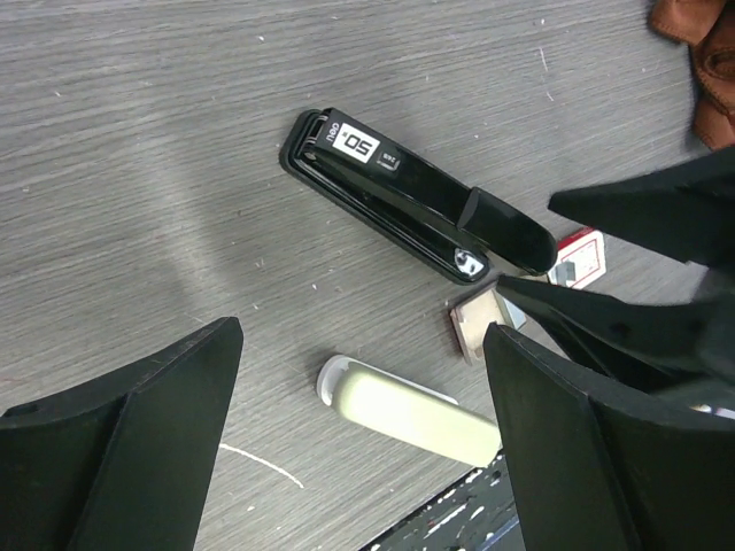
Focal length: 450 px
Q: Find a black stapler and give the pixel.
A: <402, 207>
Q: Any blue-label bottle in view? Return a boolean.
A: false
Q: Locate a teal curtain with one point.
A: I don't see the teal curtain anywhere in the frame.
